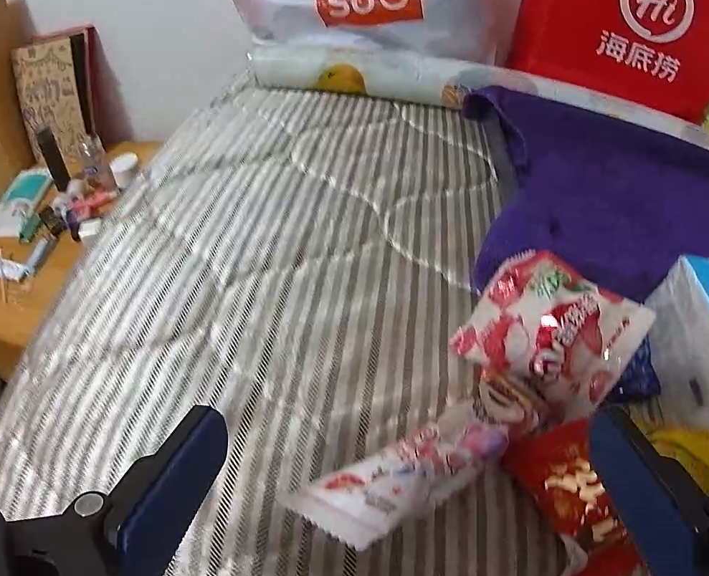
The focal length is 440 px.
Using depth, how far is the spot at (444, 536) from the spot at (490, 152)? 27.1 centimetres
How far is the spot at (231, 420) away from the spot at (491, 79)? 32.5 centimetres
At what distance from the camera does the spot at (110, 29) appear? 48.4 centimetres
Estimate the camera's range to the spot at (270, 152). 30.2 centimetres
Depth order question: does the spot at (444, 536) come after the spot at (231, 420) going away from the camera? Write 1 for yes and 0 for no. 0
